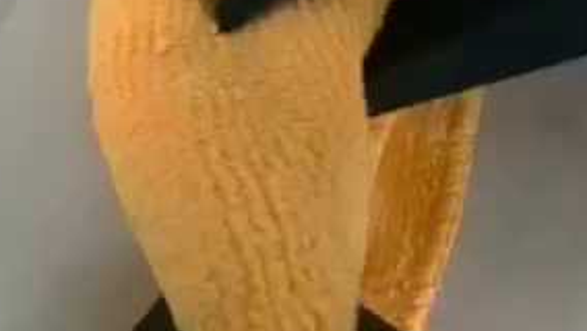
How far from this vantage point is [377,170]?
10.6cm

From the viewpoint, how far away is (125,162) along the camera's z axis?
75 mm

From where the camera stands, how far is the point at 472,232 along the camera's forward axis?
0.11 meters

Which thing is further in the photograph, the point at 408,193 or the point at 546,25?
the point at 408,193

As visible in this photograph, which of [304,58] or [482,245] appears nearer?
[304,58]

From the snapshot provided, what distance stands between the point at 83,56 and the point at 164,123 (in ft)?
0.12

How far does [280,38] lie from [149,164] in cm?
2.2

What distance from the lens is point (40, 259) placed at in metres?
0.10

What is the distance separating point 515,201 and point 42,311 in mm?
73

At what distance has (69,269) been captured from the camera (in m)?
0.10

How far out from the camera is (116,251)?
0.318 ft

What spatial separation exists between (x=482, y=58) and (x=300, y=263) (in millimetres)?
36

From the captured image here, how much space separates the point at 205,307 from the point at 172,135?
1.9cm

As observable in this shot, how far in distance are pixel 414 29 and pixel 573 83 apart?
0.04m

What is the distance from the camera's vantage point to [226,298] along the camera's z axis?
70 mm

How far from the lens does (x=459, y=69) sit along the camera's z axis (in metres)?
0.09

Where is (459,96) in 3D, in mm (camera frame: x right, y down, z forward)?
(26, -11, 111)

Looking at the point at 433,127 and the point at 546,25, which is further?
the point at 433,127

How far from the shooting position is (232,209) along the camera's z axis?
0.237ft

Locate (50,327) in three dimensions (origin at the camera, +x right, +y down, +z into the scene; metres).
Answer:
(-0.035, 0.023, 0.093)

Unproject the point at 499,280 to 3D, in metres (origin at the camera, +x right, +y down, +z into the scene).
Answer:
(0.030, 0.017, 0.106)
